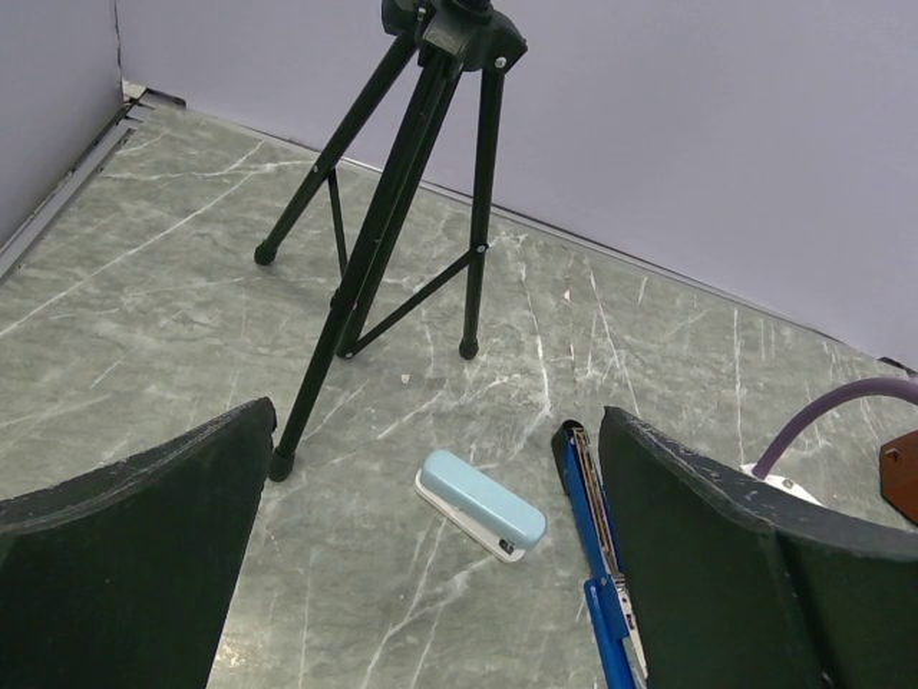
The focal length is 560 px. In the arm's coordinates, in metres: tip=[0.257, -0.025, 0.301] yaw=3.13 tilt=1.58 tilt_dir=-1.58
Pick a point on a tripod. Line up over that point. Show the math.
Tripod: pixel (456, 36)
Where the gripper would land: (281, 645)
Error right in the picture ~ -0.004 m
Error up in the picture ~ 0.201 m
Picture right, in the arm's axes = (cos(yaw), sin(yaw)) = (cos(3.13), sin(3.13)) = (-1.000, 0.012)
Picture up, in the arm's axes = (-sin(yaw), cos(yaw)) = (-0.012, -1.000)
Move = error right * picture right + error up * picture up = -0.004 * (-1.000, 0.012) + 0.201 * (-0.012, -1.000) = (0.002, -0.201) m
Target = tip + move = (0.257, -0.025) + (0.002, -0.201) = (0.259, -0.226) m
Length of the move = sqrt(0.002**2 + (-0.201)**2) = 0.201 m
Lined up before moving (within 0.02 m)? 0.201 >= 0.02, so no
